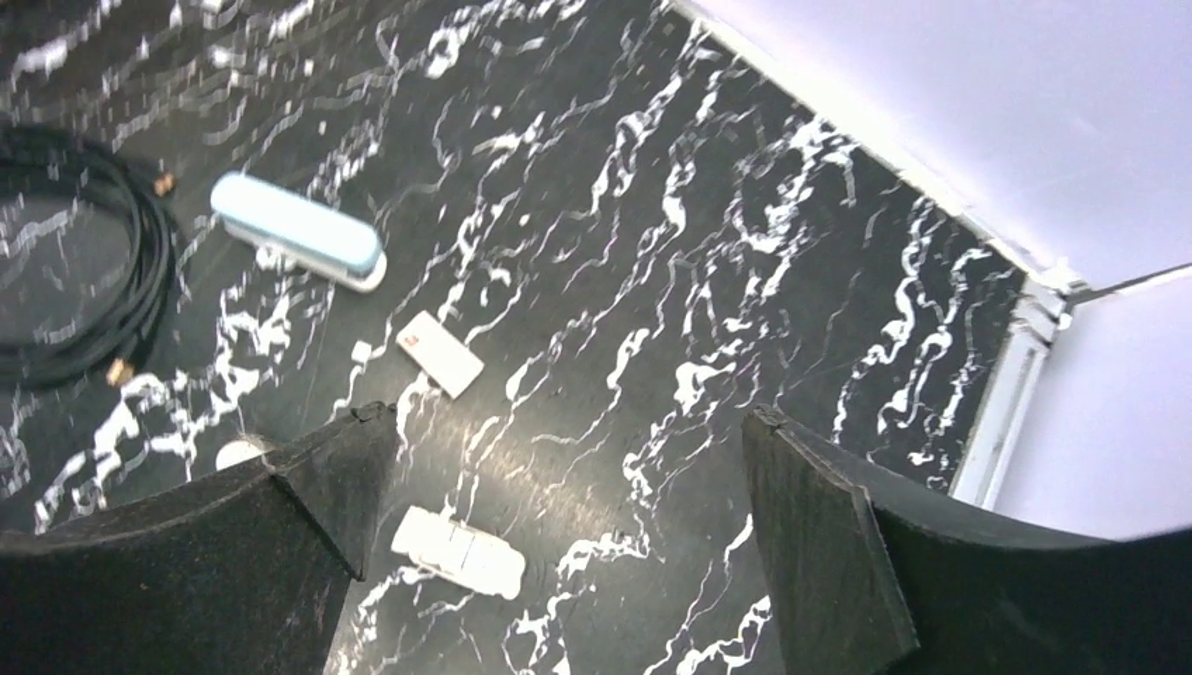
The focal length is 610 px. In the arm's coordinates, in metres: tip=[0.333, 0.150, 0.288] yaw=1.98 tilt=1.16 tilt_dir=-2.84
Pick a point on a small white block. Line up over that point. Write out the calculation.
Small white block: pixel (457, 551)
Spot straight below the gripper: (483, 481)
Error right in the image: about -0.016 m
Error up in the image: about -0.043 m
Image right, in the arm's axes = (cos(yaw), sin(yaw)) = (cos(1.98), sin(1.98)) = (-0.398, 0.917)
Image up, in the arm's axes = (-sin(yaw), cos(yaw)) = (-0.917, -0.398)
Move = error right * image right + error up * image up = -0.016 * (-0.398, 0.917) + (-0.043) * (-0.917, -0.398) = (0.046, 0.002) m
New position = tip + move = (0.333, 0.150) + (0.046, 0.002) = (0.379, 0.152) m
Distance to move = sqrt(0.046^2 + 0.002^2) = 0.046 m
Lined up before the move (within 0.02 m)? 0.046 >= 0.02, so no
